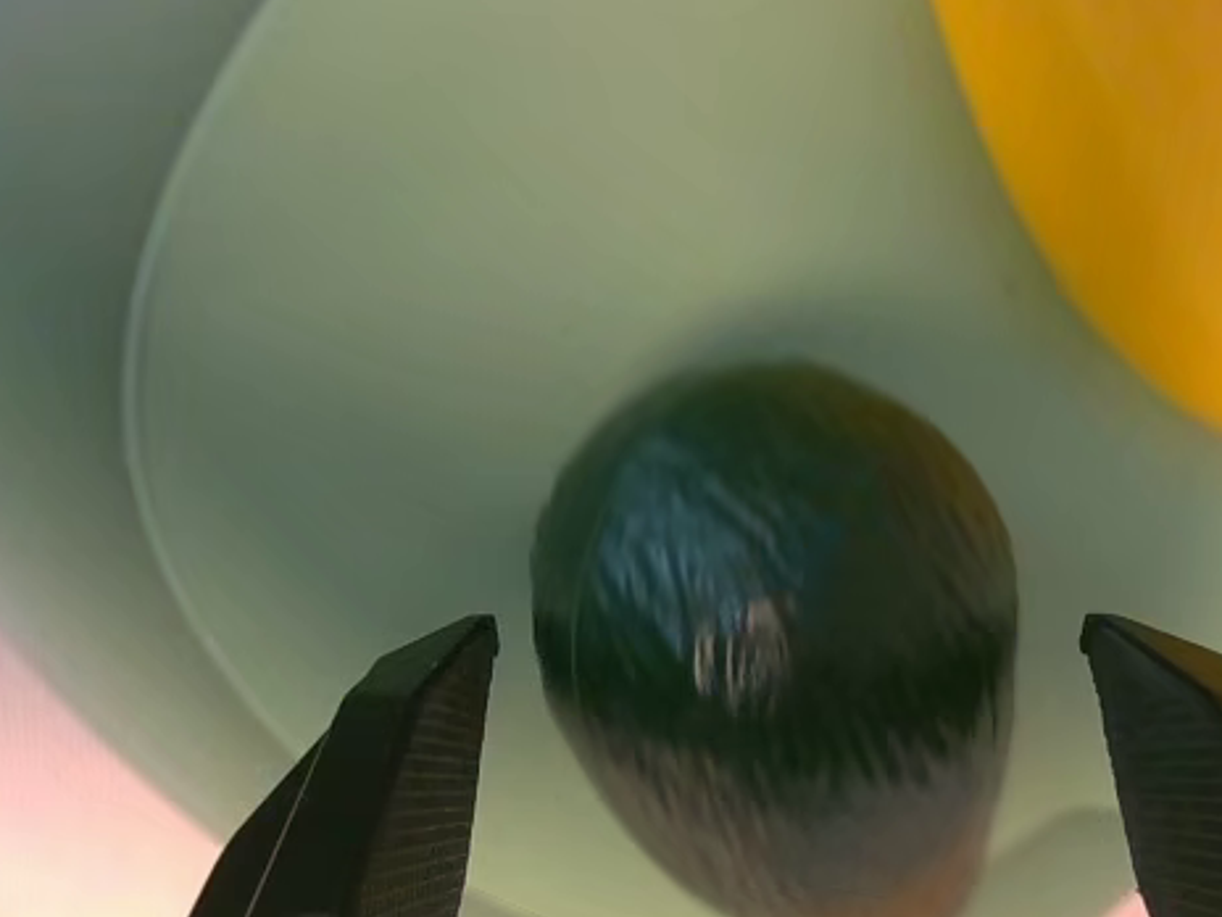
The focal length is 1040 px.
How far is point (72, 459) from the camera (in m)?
0.137
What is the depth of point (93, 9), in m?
0.127
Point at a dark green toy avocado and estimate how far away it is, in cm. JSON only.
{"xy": [775, 578], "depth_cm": 10.3}
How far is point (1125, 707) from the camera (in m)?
0.119
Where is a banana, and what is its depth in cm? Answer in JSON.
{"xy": [1189, 201], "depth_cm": 13.3}
